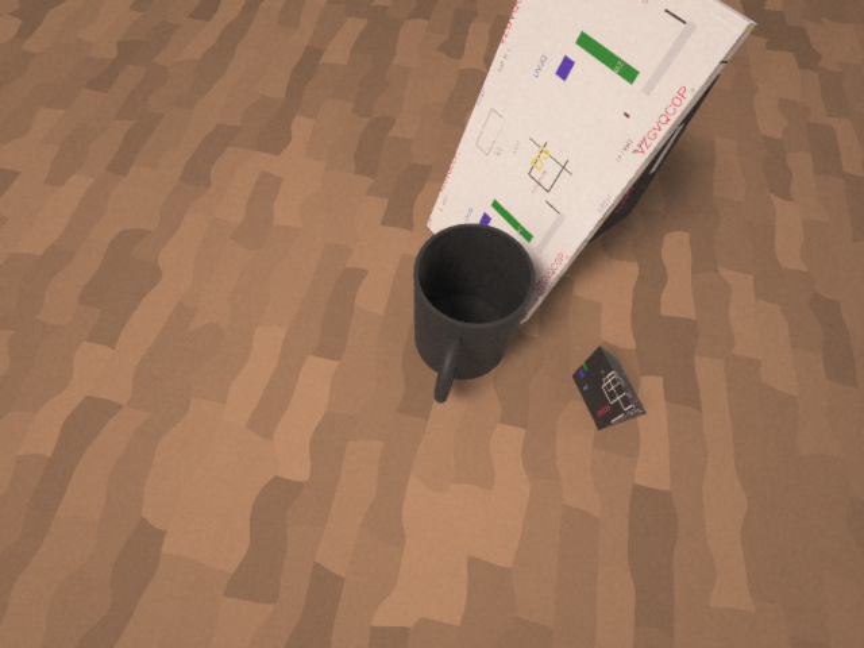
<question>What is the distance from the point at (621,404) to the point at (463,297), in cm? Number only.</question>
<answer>16</answer>
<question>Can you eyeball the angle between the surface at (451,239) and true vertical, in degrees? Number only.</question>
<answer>0</answer>
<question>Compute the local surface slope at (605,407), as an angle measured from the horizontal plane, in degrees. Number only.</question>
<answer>90</answer>
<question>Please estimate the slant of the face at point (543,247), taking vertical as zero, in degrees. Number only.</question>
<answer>21</answer>
